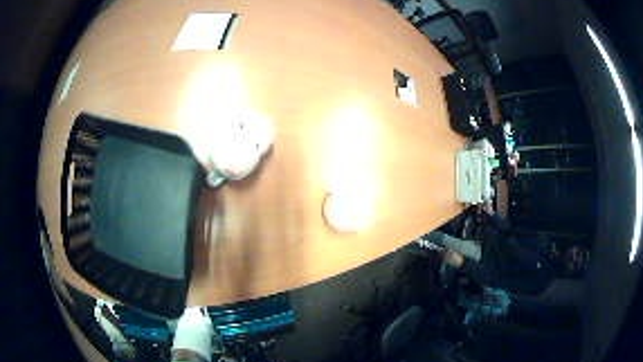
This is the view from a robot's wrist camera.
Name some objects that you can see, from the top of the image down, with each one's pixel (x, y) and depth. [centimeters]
1. small white card: [408, 93], 67.7 cm
2. white round object: [239, 142], 25.9 cm
3. white round object: [347, 212], 37.0 cm

